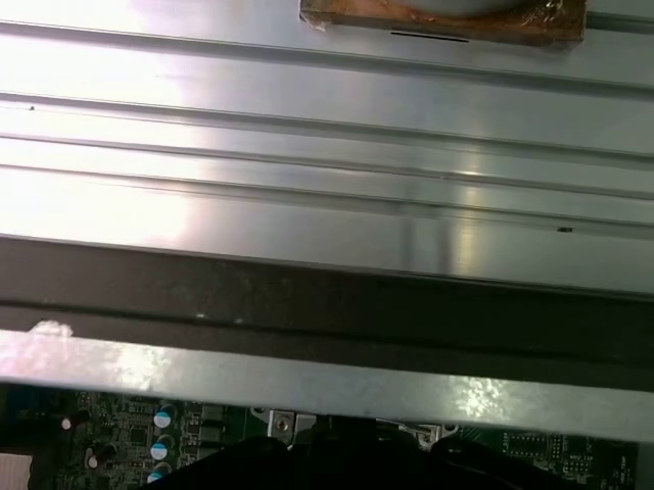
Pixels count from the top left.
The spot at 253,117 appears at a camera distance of 22.9cm.
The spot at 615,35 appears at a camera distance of 22.8cm.
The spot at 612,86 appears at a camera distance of 22.9cm.
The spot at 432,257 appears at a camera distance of 23.5cm.
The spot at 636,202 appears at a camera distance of 23.7cm.
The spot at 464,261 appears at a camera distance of 23.5cm.
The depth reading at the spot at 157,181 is 23.4cm.
